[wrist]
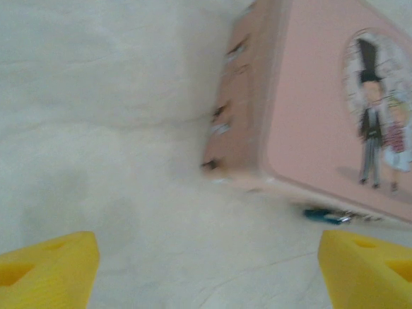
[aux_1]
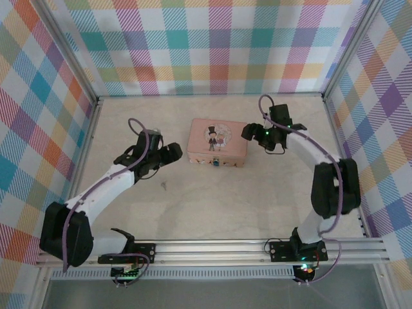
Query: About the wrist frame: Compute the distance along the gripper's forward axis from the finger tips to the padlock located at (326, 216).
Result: That'd be 12.4 centimeters.
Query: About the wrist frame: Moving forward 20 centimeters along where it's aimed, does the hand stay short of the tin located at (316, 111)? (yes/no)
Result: No
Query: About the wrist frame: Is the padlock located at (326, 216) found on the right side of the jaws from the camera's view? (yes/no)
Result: Yes
